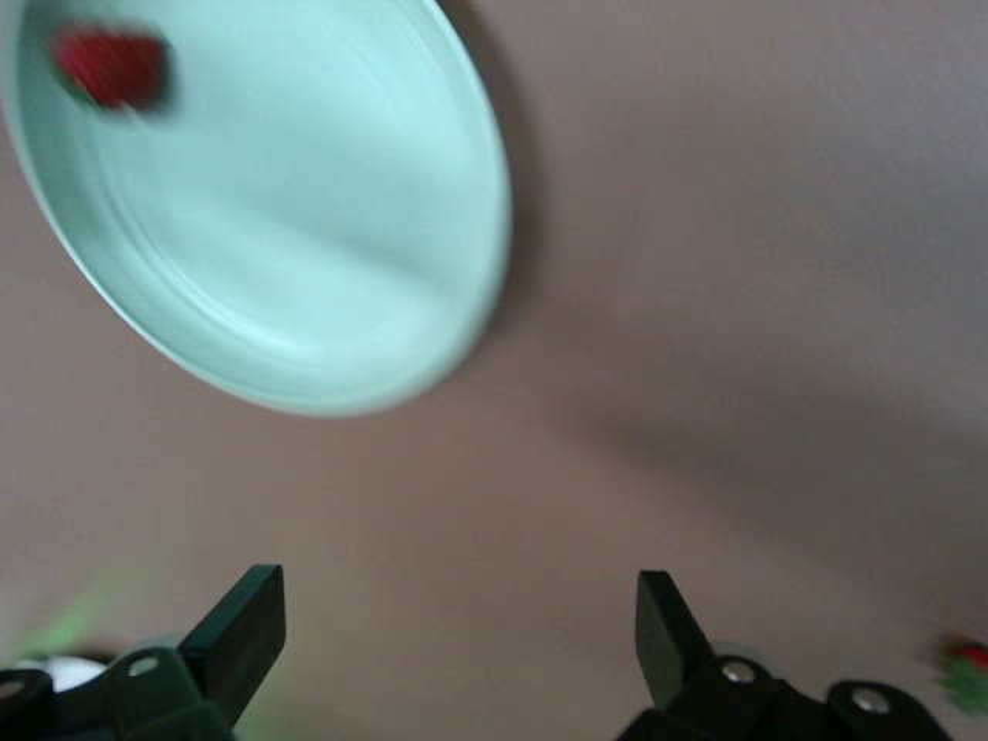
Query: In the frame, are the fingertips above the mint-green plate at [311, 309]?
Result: No.
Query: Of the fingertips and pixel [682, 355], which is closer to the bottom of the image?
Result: The fingertips.
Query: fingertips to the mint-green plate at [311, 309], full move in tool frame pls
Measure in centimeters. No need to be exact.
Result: 8 cm left, 8 cm up, 11 cm forward.
